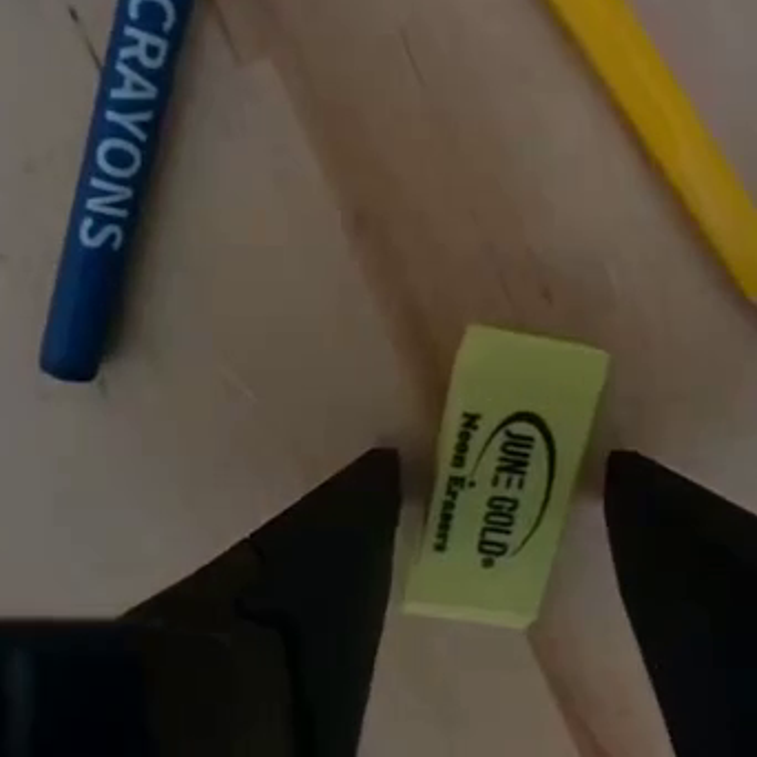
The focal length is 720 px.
The real width of the small yellow eraser seen at (527, 379) is roughly 1.9 centimeters.
The photo places the small yellow eraser seen at (527, 379) at a depth of 9.7 centimeters.
